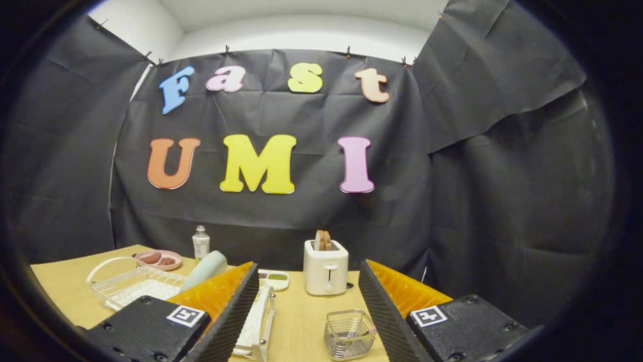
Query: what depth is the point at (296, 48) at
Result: Somewhere near 97.5 cm.
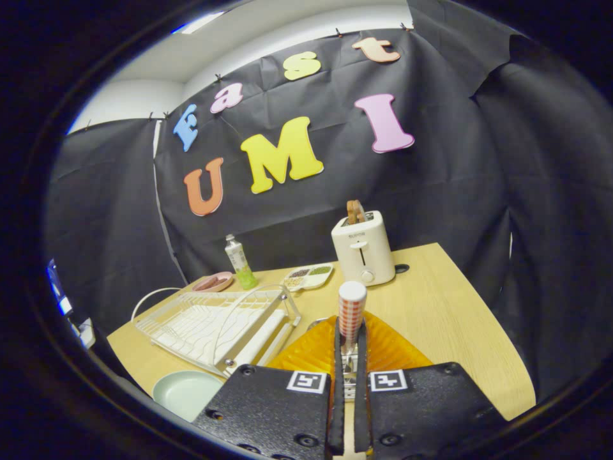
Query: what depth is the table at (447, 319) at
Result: Somewhere near 23.0 cm.
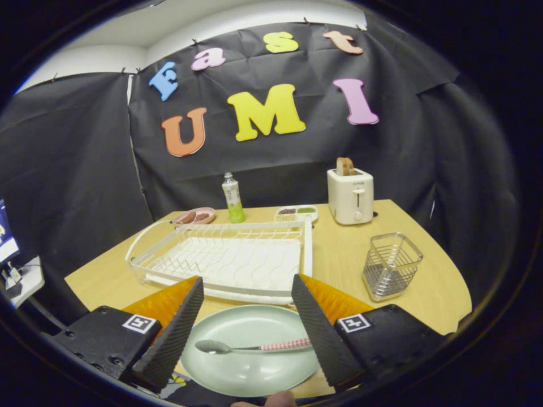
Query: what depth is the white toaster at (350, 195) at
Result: Somewhere near 51.2 cm.
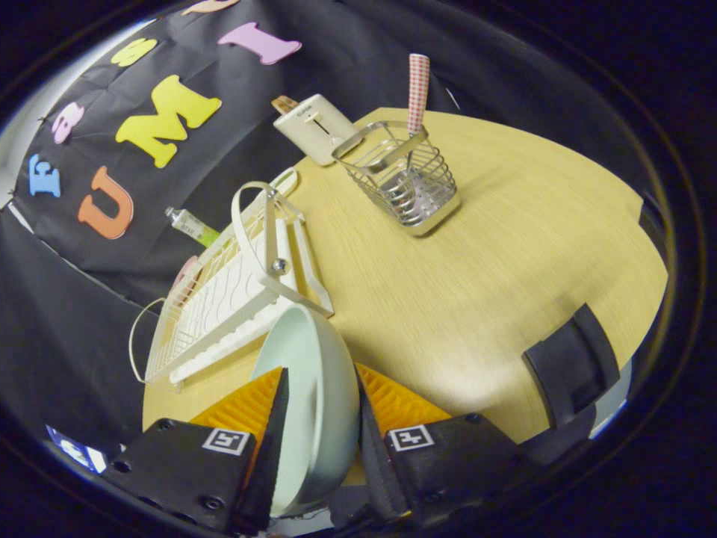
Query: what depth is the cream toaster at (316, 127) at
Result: Somewhere near 39.8 cm.
